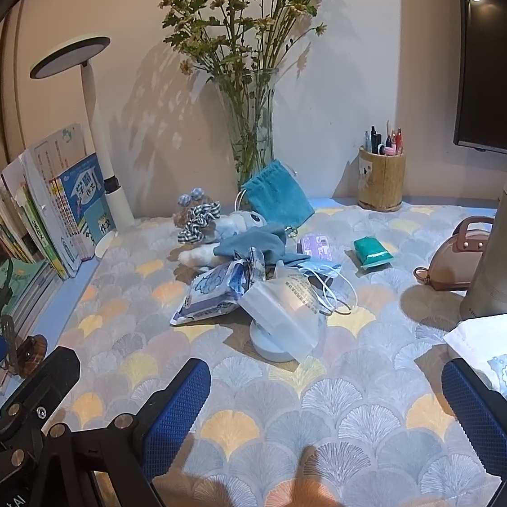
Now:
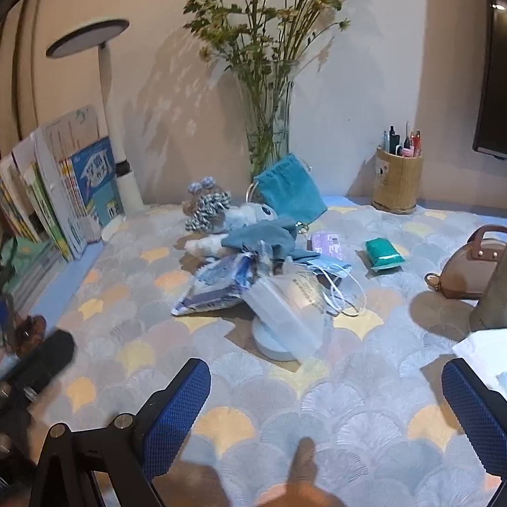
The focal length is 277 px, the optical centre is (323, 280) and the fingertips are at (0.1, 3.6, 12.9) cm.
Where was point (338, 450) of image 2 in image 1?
[340, 444]
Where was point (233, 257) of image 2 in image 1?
[226, 265]
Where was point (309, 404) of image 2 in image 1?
[309, 402]
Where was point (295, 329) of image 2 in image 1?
[291, 330]
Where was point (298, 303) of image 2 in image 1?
[292, 305]
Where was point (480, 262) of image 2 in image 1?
[466, 253]
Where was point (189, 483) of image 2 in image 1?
[195, 486]
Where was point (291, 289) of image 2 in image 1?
[284, 292]
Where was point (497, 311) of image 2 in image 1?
[486, 300]
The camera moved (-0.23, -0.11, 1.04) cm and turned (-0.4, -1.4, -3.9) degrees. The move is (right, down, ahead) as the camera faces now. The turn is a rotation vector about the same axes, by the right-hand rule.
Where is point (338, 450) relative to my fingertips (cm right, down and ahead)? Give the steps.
In image 1: (340, 444)
Lens distortion: too large to triangulate
Depth by eye ≈ 20.0 cm
Right of the camera ≈ 1.2 cm
Down from the camera ≈ 14.2 cm
Offset = (right, down, depth) - fingertips = (1.2, 14.2, 20.0) - (0.1, 3.6, 12.9) = (1.1, 10.6, 7.1) cm
Is that point where the fingertips would close? no
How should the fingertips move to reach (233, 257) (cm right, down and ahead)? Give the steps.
In image 1: (226, 265)
Lens distortion: small
Without the rotation = (226, 265) rotated by (0.4, 1.4, 3.9) degrees = (235, 257)
Shift in x = 235 - 233 = 2 px, too small to triangulate
Depth by eye ≈ 29.4 cm
Right of the camera ≈ -10.0 cm
Down from the camera ≈ -2.6 cm
Offset = (right, down, depth) - fingertips = (-10.0, -2.6, 29.4) - (0.1, 3.6, 12.9) = (-10.1, -6.2, 16.5) cm
Is that point where the fingertips would close? no
